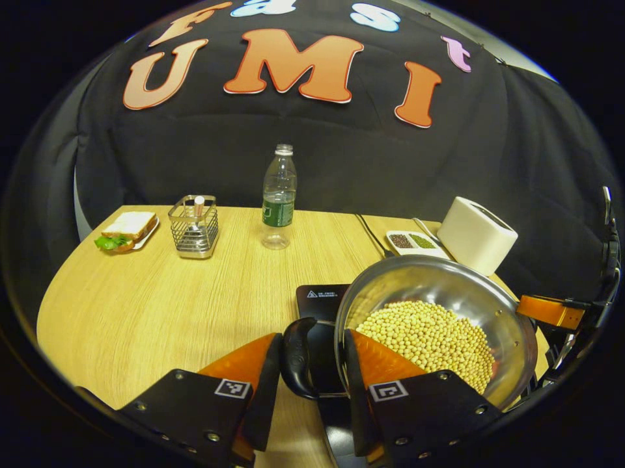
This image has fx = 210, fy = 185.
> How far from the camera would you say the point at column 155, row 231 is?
The point at column 155, row 231 sits about 396 millimeters away.
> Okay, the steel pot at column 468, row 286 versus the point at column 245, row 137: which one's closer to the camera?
The steel pot at column 468, row 286 is nearer the lens.
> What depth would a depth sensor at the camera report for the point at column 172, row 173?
Looks like 548 millimeters.
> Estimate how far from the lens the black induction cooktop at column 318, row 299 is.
Roughly 248 millimeters.
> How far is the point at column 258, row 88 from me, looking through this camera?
Close to 429 millimeters.
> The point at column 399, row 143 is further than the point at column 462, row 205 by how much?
Something like 136 millimeters.
